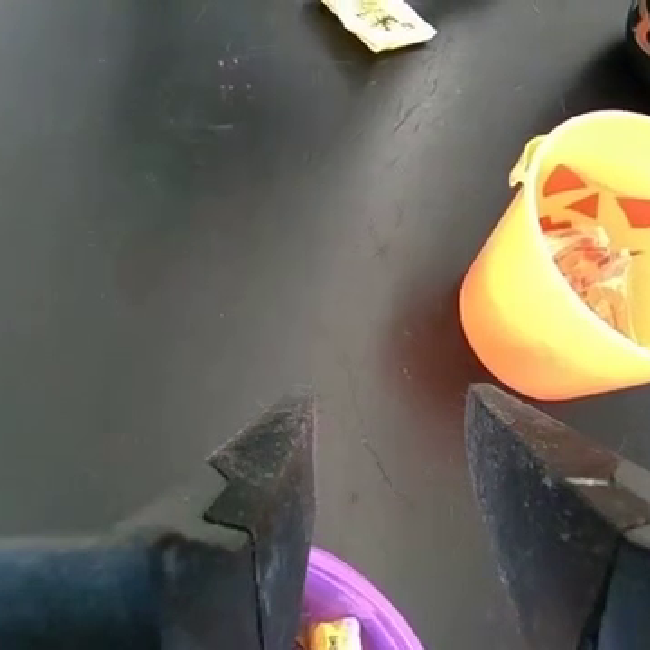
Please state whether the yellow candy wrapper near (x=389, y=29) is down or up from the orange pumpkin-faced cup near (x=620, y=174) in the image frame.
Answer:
Up
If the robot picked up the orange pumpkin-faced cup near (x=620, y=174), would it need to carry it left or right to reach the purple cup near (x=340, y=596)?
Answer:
Left
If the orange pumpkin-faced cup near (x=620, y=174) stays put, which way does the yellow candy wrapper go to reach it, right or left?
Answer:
Right
